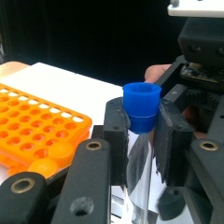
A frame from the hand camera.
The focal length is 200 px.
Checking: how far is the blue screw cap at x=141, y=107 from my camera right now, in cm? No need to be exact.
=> The blue screw cap at x=141, y=107 lies at roughly 10cm from the camera.
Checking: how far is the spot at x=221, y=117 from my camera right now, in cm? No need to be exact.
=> The spot at x=221, y=117 lies at roughly 13cm from the camera.
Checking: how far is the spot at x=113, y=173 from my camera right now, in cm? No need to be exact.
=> The spot at x=113, y=173 lies at roughly 8cm from the camera.
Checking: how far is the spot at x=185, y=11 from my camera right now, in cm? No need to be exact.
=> The spot at x=185, y=11 lies at roughly 12cm from the camera.
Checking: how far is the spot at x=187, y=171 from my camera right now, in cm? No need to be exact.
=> The spot at x=187, y=171 lies at roughly 8cm from the camera.
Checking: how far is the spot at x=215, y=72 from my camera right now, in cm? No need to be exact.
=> The spot at x=215, y=72 lies at roughly 14cm from the camera.
